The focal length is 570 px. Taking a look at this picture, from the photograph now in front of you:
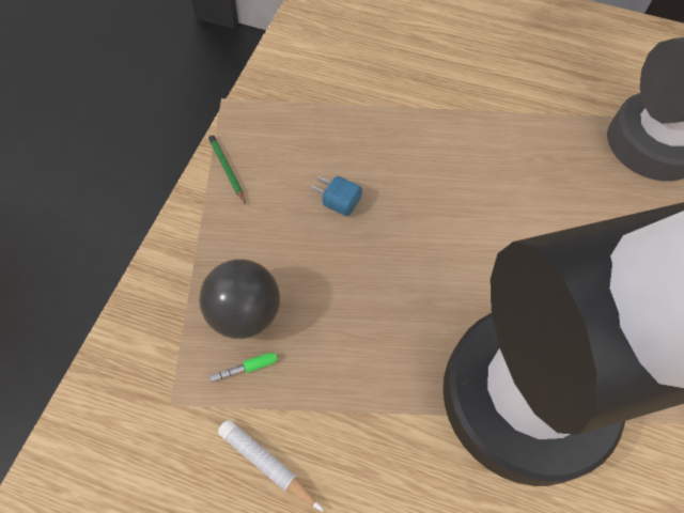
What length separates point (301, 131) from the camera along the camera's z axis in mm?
611

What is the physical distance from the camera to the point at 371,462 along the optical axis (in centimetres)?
45.3

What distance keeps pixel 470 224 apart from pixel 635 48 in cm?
34.4

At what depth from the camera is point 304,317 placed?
509 millimetres

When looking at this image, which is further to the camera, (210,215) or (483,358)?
(210,215)

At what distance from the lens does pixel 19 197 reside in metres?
1.528

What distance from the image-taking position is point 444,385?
0.476 m

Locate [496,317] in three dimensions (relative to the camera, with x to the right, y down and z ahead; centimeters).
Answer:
(9.7, 3.8, 35.9)

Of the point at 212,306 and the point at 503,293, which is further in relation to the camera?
the point at 212,306

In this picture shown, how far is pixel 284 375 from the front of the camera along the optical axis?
0.484m

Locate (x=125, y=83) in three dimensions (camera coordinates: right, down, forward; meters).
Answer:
(-0.656, -0.523, 1.737)

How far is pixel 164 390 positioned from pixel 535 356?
0.997 ft

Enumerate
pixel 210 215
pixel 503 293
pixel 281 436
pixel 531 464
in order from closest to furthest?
pixel 503 293, pixel 531 464, pixel 281 436, pixel 210 215

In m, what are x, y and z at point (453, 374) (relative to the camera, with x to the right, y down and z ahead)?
(0.089, 0.094, 0.455)

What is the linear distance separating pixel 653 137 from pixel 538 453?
0.352m

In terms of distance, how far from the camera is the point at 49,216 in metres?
1.504

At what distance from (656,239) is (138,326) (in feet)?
1.339

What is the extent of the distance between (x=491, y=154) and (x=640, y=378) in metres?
0.376

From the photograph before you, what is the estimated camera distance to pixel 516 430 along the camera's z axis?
0.434 metres

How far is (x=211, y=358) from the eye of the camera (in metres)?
0.488

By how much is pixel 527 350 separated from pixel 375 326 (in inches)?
7.78

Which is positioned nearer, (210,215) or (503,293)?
(503,293)

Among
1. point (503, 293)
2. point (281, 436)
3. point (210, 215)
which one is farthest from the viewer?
point (210, 215)
